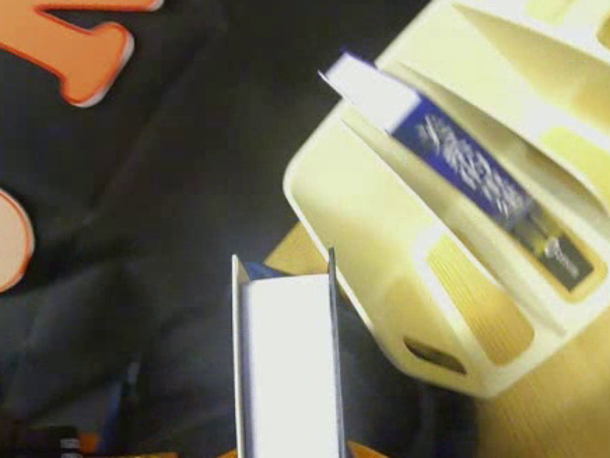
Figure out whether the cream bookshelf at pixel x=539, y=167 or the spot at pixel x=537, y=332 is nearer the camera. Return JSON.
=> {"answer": "spot at pixel x=537, y=332"}
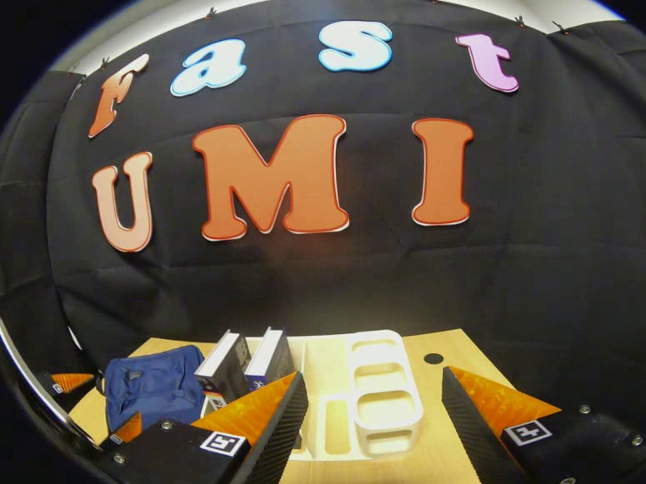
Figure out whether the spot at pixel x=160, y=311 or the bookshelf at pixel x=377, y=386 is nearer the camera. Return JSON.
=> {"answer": "bookshelf at pixel x=377, y=386"}
